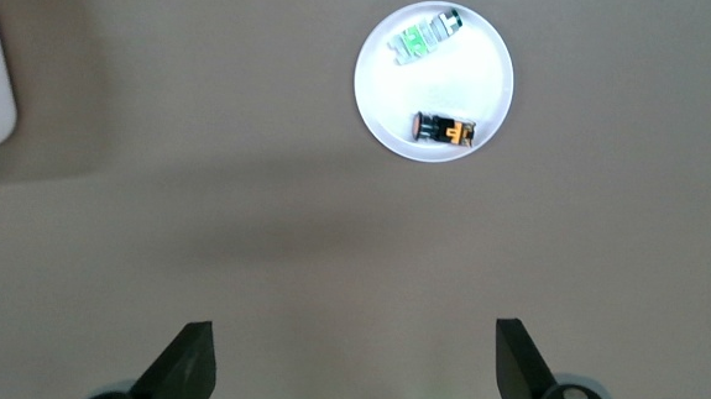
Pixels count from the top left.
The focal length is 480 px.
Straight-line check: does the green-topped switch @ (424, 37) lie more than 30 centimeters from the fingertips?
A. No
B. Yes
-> B
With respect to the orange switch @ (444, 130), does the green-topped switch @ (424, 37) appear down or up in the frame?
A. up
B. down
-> A
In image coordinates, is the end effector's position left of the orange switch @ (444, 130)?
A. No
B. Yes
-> B
